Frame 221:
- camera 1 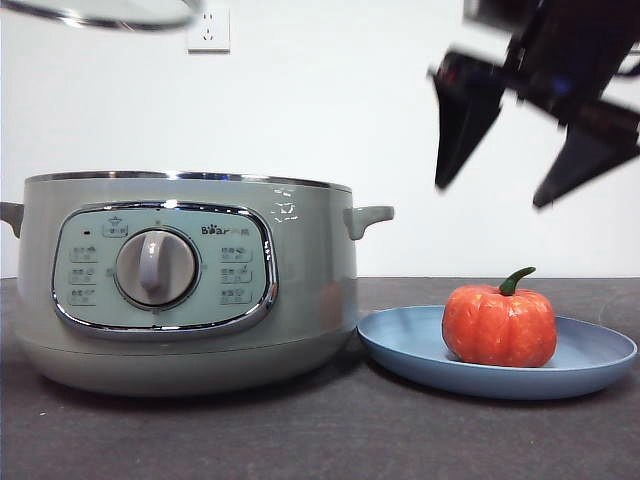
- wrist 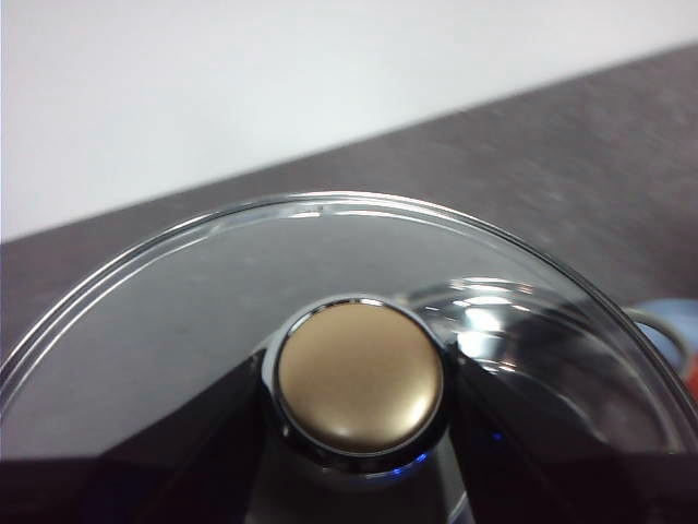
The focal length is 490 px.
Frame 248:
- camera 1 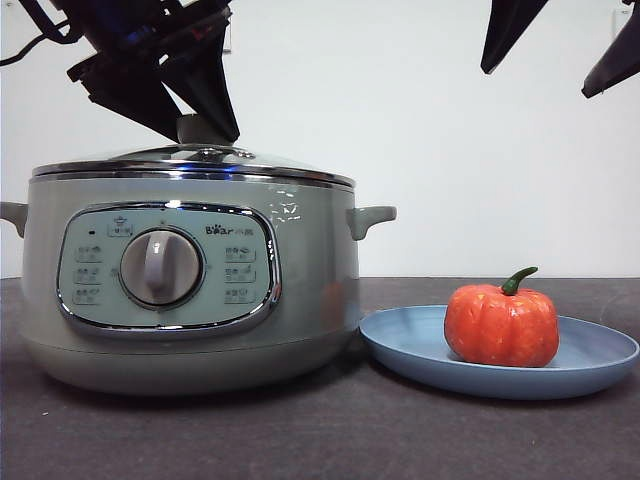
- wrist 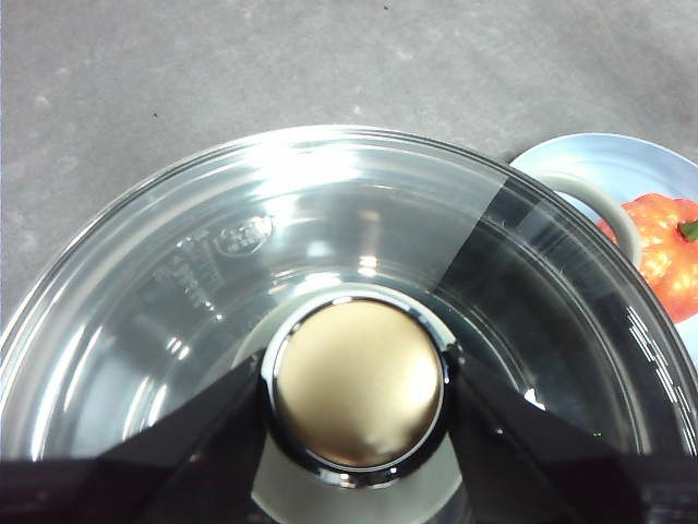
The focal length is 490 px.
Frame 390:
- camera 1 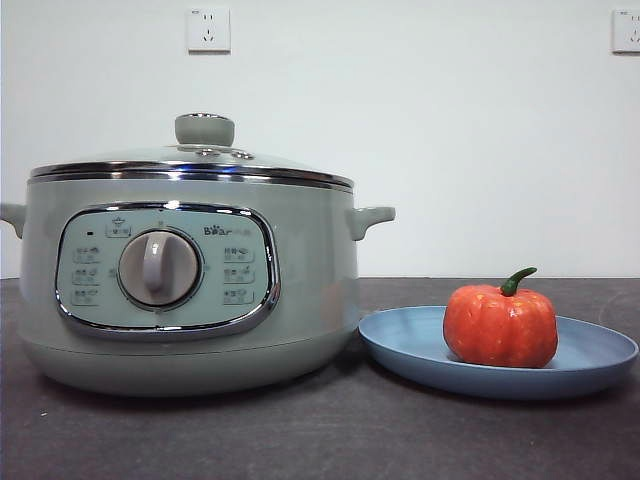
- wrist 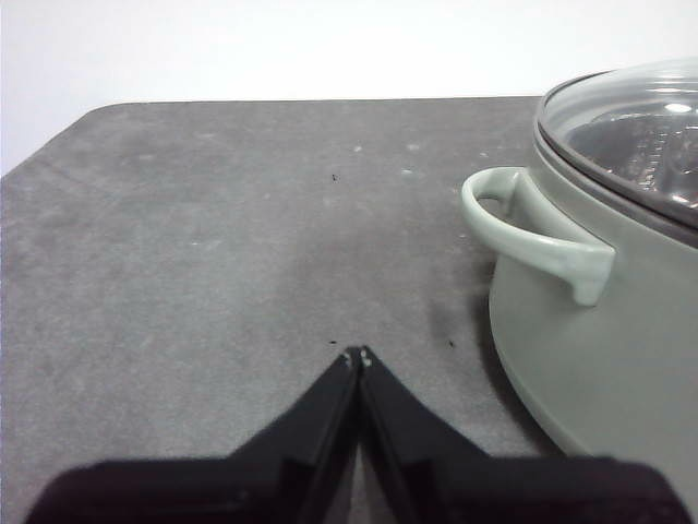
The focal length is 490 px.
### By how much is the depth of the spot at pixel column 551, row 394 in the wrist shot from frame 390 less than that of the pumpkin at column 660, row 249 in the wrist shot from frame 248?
6.9 centimeters

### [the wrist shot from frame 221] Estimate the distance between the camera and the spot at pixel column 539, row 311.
17.2 centimeters

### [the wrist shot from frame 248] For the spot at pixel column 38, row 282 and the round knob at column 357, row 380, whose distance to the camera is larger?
the spot at pixel column 38, row 282

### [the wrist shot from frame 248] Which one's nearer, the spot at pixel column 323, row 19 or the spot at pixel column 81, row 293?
the spot at pixel column 81, row 293

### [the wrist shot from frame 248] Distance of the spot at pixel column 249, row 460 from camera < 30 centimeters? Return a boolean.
true

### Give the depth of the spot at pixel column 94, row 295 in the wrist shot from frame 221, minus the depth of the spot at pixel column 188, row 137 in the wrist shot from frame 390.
-43.5 centimeters

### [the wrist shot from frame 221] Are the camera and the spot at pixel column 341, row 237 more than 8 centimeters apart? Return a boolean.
true

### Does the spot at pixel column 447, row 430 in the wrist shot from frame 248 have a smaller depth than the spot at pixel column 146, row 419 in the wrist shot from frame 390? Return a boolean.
true

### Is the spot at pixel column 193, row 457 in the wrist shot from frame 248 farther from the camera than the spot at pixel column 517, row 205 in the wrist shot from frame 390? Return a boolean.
false

